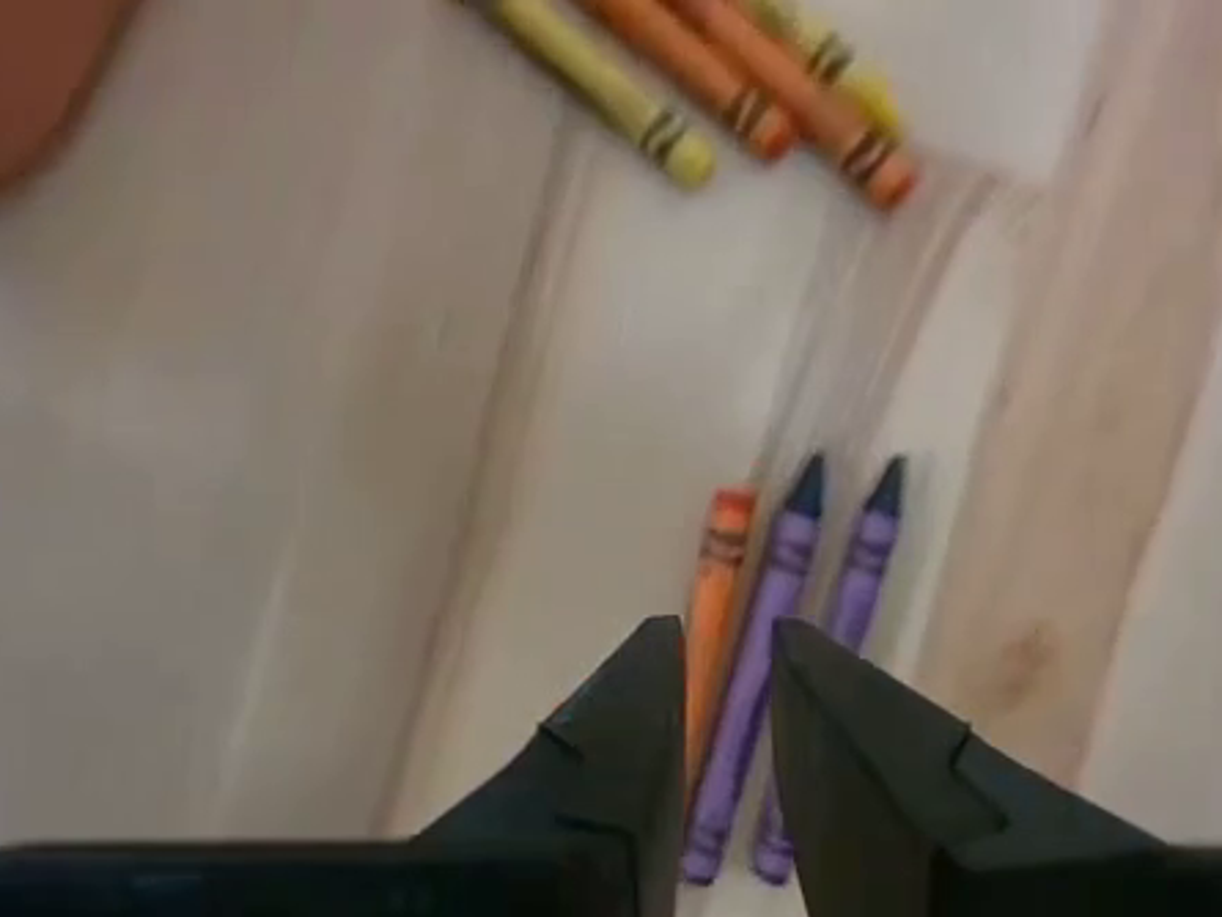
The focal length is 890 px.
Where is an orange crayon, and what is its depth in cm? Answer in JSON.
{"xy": [704, 64], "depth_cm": 17.2}
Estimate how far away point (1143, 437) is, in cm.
18.5
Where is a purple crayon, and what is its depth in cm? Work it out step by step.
Position in the image: (800, 512)
Opposite edges: (695, 883), (816, 458)
Size in pixels = √((816 − 695)² + (883 − 458)²) = 442 px
Physical size ≈ 9.1 cm
Distance from the camera = focal length × physical size ÷ size in pixels = 890 × 9.1 ÷ 442 = 18.3 cm
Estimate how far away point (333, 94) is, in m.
0.177
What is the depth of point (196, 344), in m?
0.179
